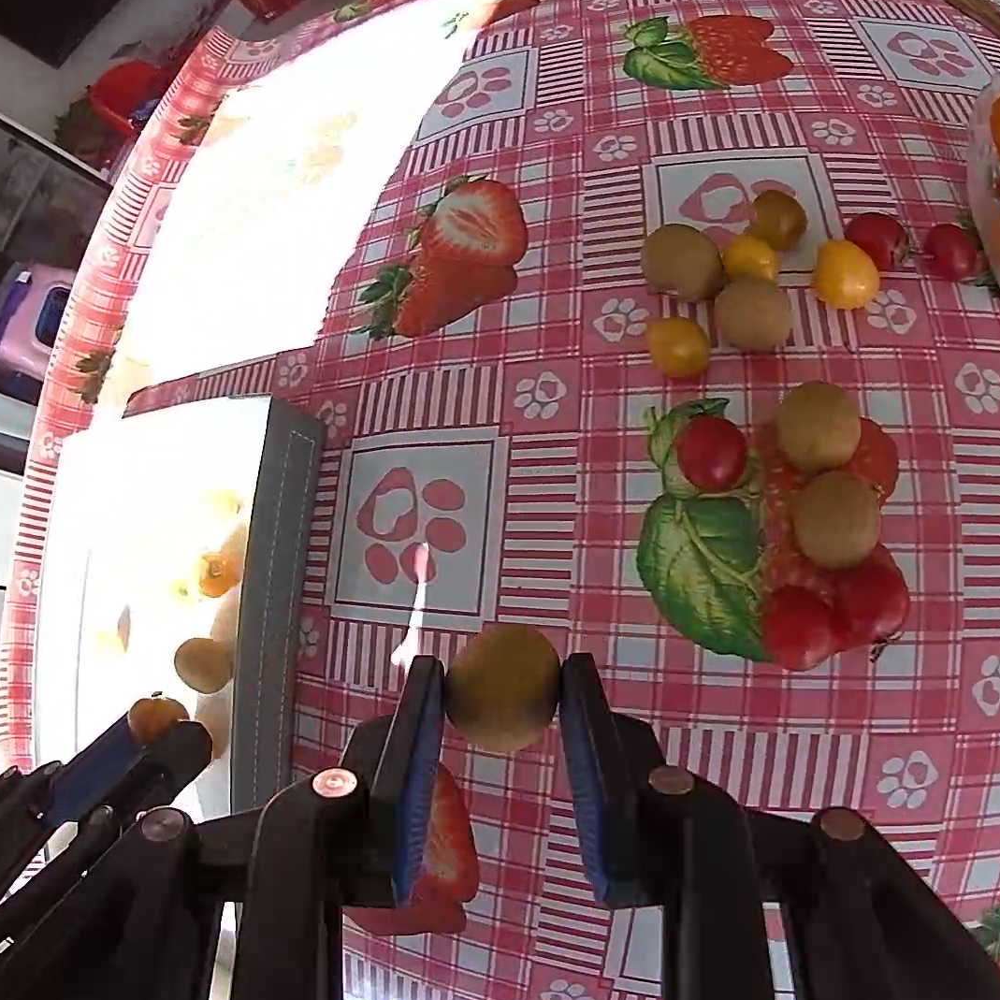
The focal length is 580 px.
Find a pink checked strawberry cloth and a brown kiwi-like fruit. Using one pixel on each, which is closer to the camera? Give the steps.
Pink checked strawberry cloth: pixel (794, 779), depth ≈ 14.1 cm
Brown kiwi-like fruit: pixel (500, 685), depth ≈ 11.3 cm
Depths: 11.3 < 14.1
Closer to the camera: brown kiwi-like fruit
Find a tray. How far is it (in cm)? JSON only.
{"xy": [275, 545], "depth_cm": 21.0}
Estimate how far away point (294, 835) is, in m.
0.065
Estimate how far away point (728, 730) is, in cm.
15.2
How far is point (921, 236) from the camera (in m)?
0.148
